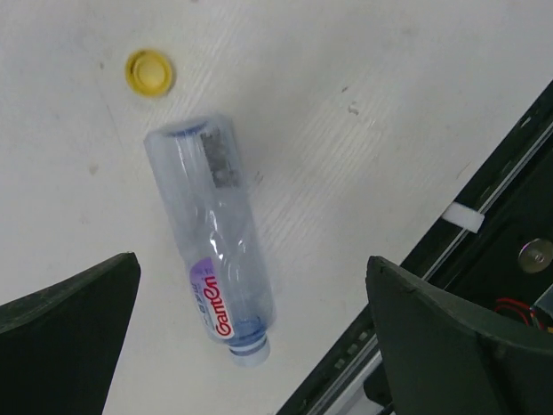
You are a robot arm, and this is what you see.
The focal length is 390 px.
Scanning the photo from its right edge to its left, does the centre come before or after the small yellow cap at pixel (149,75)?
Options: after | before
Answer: before
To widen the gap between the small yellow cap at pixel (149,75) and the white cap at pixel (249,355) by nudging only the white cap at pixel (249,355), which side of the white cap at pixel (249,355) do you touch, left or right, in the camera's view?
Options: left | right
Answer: left
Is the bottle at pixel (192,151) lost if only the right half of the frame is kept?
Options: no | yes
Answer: yes
